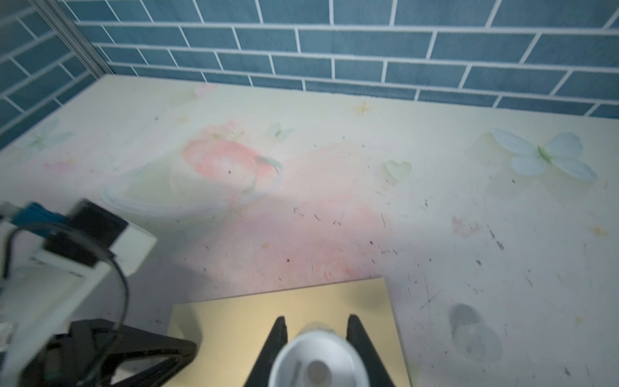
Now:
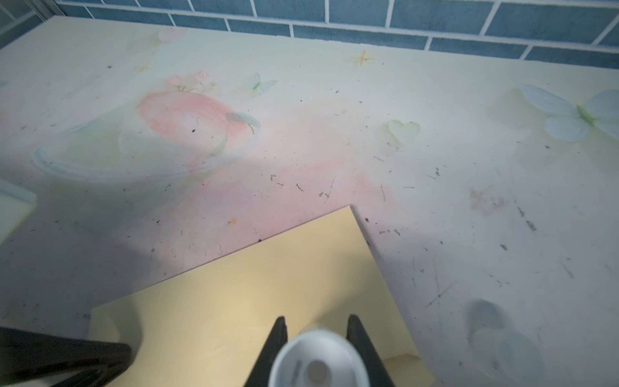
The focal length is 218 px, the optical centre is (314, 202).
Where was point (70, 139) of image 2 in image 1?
[131, 180]
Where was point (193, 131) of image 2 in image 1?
[229, 172]
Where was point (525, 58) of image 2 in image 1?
[497, 106]
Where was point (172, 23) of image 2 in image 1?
[204, 80]
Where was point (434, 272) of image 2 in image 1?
[424, 282]
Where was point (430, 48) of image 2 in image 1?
[419, 98]
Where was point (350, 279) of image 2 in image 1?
[360, 289]
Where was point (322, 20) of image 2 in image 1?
[329, 77]
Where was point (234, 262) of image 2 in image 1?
[269, 278]
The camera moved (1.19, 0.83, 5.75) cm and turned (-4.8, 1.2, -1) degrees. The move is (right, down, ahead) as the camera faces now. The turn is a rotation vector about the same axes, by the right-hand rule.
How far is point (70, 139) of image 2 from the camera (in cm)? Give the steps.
Same point in image 1: (131, 180)
Lens distortion: small
With the camera's turn undone = (131, 180) rotated by (4.8, -1.2, 1) degrees = (121, 157)
Parallax in x = 121 - 70 = 51 px
Pixels from centre = 121 - 314 = -193 px
Depth = (focal length * move right - pixels from centre * move ahead) / parallax = (218 * 1.19 - (-193) * 5.75) / 51 = (259.42 - (-1109.75)) / 51 = 1369.17 / 51 = 26.8 cm
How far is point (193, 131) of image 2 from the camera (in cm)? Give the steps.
Same point in image 1: (229, 172)
Lens distortion: small
With the camera's turn undone = (229, 172) rotated by (4.8, -1.2, 1) degrees = (223, 151)
Parallax in x = 223 - 193 = 30 px
Pixels from centre = 223 - 314 = -91 px
Depth = (focal length * move right - pixels from centre * move ahead) / parallax = (218 * 1.19 - (-91) * 5.75) / 30 = (259.42 - (-523.25)) / 30 = 782.67 / 30 = 26.1 cm
